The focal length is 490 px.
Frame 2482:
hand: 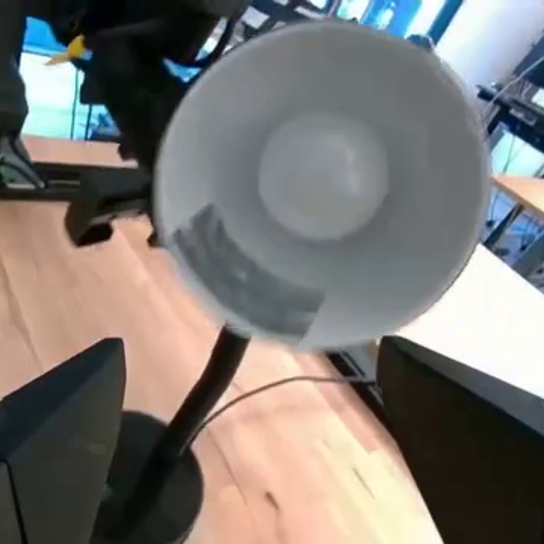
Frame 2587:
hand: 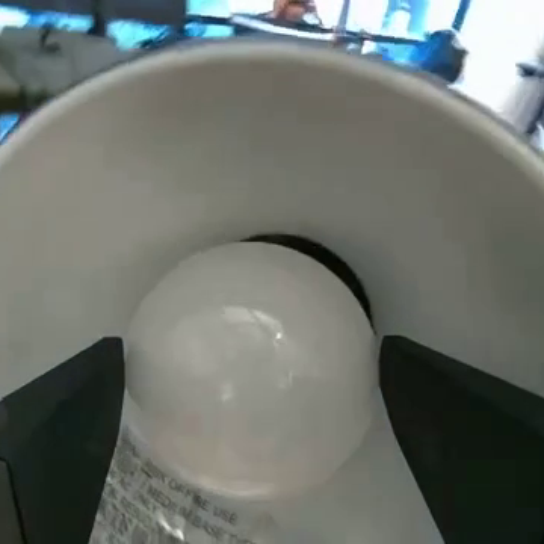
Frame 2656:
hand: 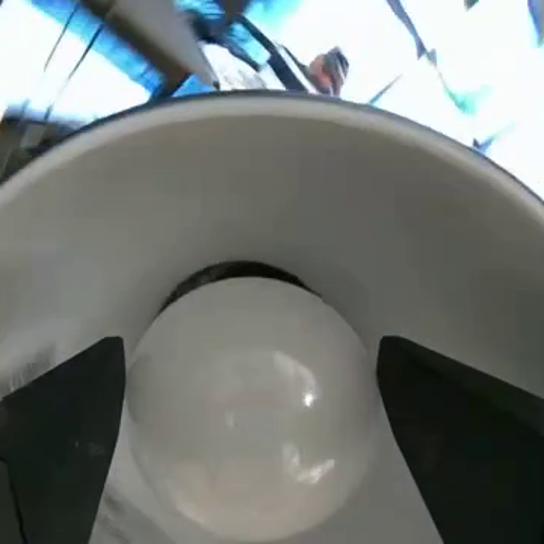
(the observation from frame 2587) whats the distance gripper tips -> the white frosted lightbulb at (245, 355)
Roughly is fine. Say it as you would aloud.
Seven millimetres

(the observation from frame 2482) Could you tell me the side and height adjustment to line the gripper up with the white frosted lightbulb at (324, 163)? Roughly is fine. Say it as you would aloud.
Right by forty-one millimetres, up by twenty-four millimetres

